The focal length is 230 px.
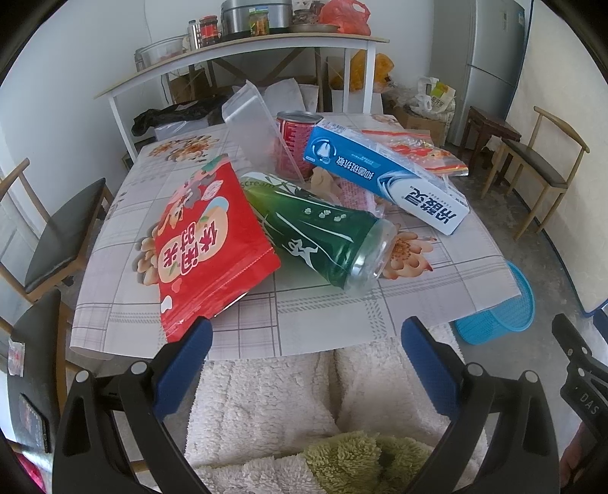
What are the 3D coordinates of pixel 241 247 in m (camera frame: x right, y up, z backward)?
(-0.049, 0.007, -0.177)

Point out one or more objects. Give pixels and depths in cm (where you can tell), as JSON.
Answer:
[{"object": "small table", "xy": [323, 315], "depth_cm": 20.3}, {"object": "green plastic bottle", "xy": [323, 236], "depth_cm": 18.0}, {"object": "red snack bag", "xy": [213, 247], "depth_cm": 19.0}, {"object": "blue-and-white toothpaste box", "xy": [384, 175], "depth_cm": 23.4}, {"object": "red can", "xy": [293, 141], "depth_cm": 27.6}, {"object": "clear plastic tub", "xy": [255, 122]}]

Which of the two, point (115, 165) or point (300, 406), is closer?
point (300, 406)

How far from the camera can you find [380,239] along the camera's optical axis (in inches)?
6.55

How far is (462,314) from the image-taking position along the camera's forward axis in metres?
0.19

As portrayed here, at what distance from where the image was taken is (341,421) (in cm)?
20.6

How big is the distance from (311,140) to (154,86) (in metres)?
1.79

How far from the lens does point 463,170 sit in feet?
0.85

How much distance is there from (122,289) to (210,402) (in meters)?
0.17

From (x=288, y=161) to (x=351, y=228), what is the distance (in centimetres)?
15.0

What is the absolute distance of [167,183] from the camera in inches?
14.27

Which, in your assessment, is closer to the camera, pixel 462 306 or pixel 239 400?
pixel 239 400

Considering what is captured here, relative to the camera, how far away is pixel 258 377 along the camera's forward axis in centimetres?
18.7

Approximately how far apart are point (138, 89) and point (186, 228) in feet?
5.57

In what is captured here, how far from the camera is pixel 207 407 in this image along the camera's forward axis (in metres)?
0.17

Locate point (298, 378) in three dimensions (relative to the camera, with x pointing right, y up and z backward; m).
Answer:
(-0.005, -0.114, -0.198)

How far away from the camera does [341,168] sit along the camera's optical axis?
0.805ft

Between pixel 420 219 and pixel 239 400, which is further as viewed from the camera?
pixel 420 219
